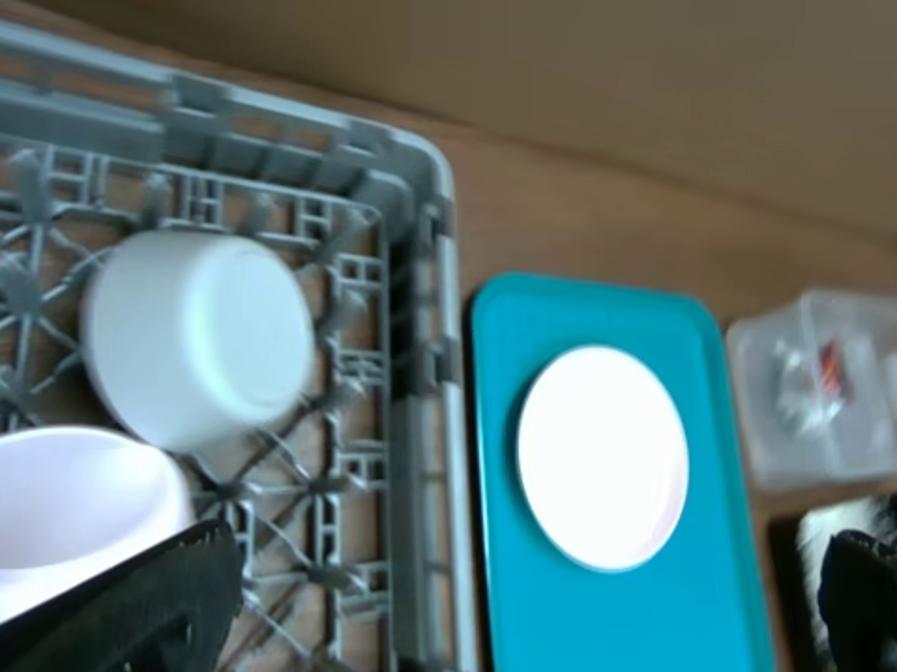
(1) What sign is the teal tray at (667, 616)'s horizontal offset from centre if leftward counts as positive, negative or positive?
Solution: Negative
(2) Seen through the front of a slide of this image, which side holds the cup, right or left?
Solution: Left
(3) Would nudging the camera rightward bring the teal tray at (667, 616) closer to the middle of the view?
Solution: Yes
